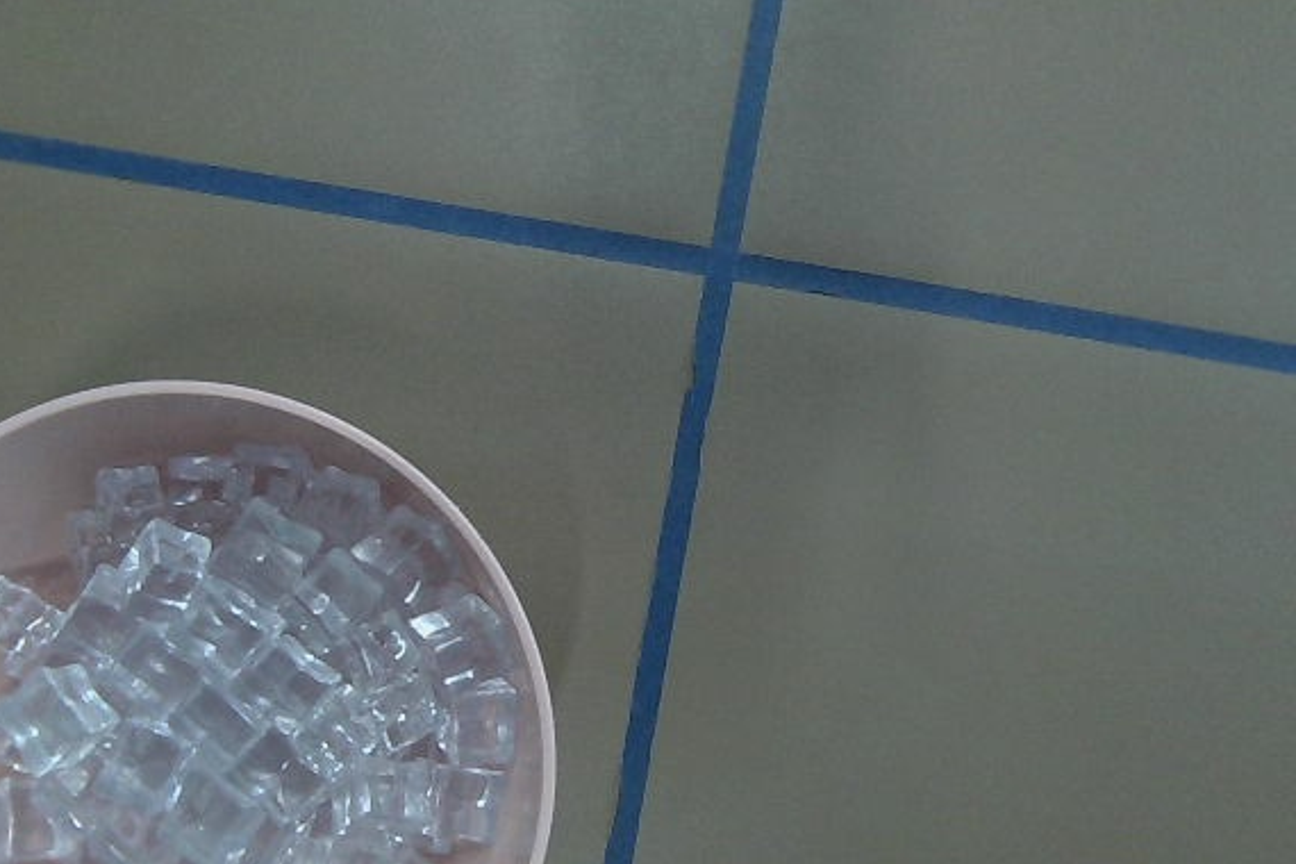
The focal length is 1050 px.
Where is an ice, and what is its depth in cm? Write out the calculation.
Location: (19, 835)
Edges: (29, 778), (29, 862)
Size in pixels = 862 - 778 = 84 px
Actual size ~ 2.6 cm
Distance from the camera = focal length * actual size / size in pixels = 1050 * 2.6 / 84 = 32.5 cm
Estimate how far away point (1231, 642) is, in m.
0.370
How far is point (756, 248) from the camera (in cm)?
37.1
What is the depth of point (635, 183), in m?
0.371
